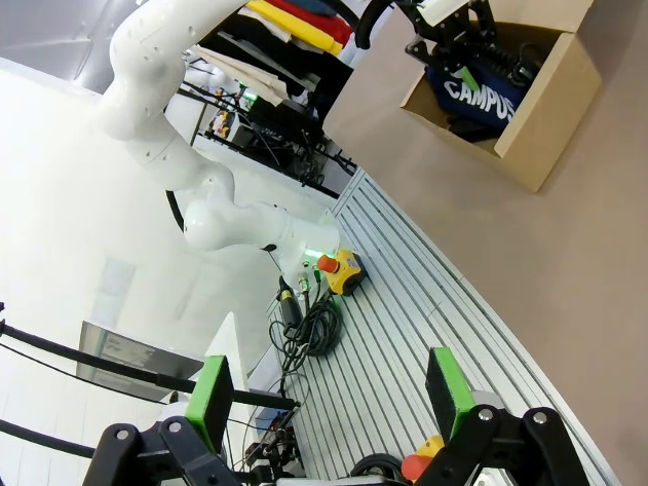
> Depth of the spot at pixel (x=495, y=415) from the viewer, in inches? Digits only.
3.6
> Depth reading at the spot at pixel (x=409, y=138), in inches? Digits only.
25.4
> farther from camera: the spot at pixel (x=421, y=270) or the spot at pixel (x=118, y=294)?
spot at pixel (x=118, y=294)
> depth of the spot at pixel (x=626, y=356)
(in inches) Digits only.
9.7
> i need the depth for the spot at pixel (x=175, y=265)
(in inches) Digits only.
79.0
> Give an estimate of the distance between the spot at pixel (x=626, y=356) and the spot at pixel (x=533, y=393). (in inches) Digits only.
8.3
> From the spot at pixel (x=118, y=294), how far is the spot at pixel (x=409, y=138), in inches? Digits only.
77.9
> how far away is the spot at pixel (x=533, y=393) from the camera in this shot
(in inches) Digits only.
16.9
